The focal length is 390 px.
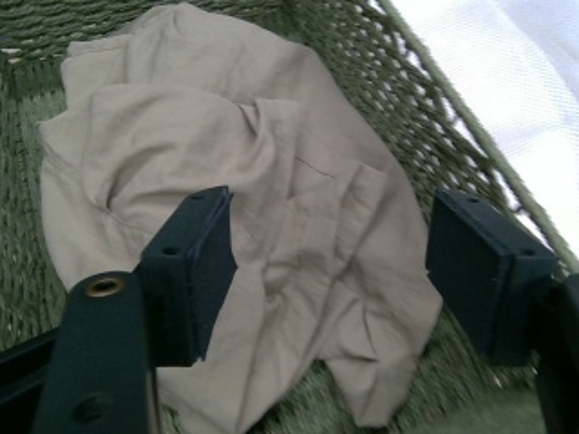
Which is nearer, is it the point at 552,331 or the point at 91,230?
the point at 552,331

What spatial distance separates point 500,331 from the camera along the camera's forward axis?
7.7 centimetres

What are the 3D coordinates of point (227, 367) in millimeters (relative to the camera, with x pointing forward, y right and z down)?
(209, -33, 80)

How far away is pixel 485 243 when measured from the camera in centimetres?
7.9

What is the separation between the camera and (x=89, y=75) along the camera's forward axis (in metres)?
0.306

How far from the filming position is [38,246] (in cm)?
28.1

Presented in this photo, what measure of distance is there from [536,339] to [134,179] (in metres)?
0.201

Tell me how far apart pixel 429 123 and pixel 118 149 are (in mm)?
176

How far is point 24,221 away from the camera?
275 mm

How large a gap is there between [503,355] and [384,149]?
20.3 cm

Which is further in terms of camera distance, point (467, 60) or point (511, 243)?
point (467, 60)

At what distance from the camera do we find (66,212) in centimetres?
25.3

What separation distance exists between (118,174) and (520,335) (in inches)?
8.24

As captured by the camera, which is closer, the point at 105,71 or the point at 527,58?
the point at 105,71

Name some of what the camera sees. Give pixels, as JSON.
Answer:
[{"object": "crumpled beige garment", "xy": [221, 181]}]

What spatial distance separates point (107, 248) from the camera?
9.03 inches

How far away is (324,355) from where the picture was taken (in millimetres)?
233

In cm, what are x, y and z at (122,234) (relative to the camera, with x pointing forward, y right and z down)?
(22.2, -9.3, 1.0)
